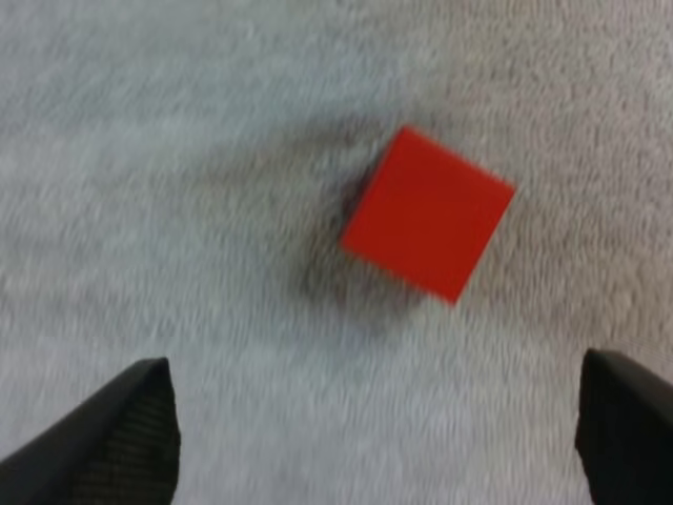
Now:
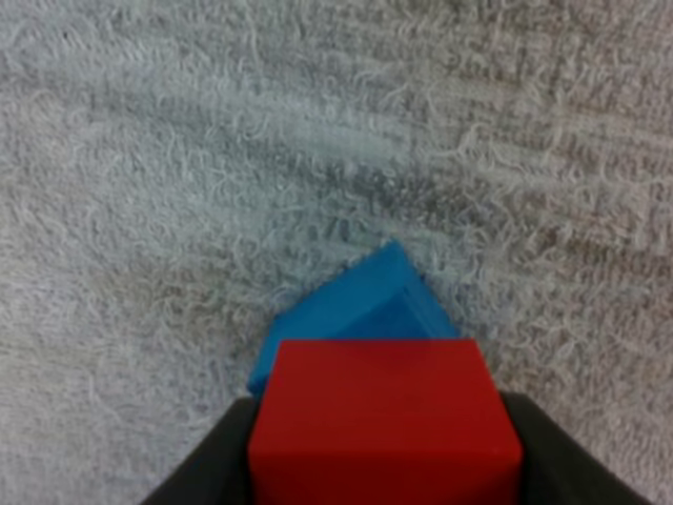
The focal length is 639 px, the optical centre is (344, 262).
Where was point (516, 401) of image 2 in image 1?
on the gripper
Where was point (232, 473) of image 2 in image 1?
on the gripper
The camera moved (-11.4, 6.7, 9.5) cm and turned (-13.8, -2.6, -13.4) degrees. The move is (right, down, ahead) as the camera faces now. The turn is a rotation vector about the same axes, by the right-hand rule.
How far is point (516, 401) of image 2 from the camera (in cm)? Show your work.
Same point in image 1: it moves with the camera, so can't triangulate
Depth by eye: about 10.4 cm
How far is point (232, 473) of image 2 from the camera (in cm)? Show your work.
Same point in image 1: it moves with the camera, so can't triangulate
Depth by eye: about 8.6 cm
